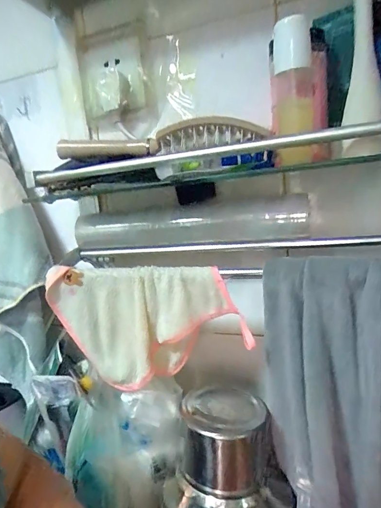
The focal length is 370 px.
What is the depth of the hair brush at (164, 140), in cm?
43.0
